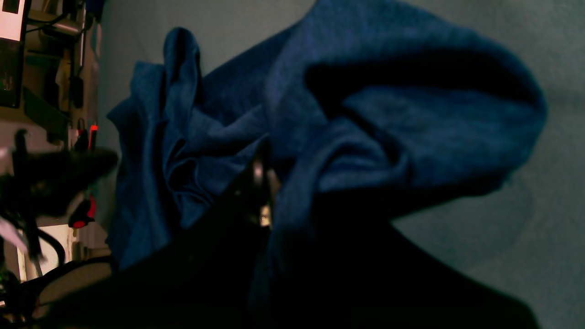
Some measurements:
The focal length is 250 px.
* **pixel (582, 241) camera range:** 7.4 centimeters.
